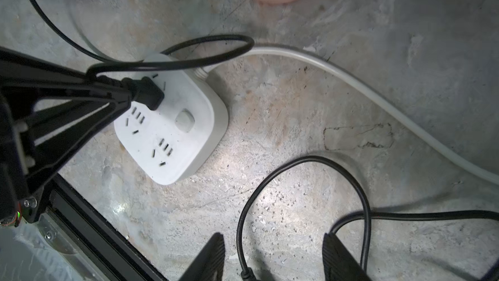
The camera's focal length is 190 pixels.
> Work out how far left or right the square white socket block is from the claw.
That's 9.3 cm to the left.
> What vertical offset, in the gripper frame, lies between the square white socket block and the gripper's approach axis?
Target offset 0.8 cm up.
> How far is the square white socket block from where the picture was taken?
Its depth is about 17.6 cm.
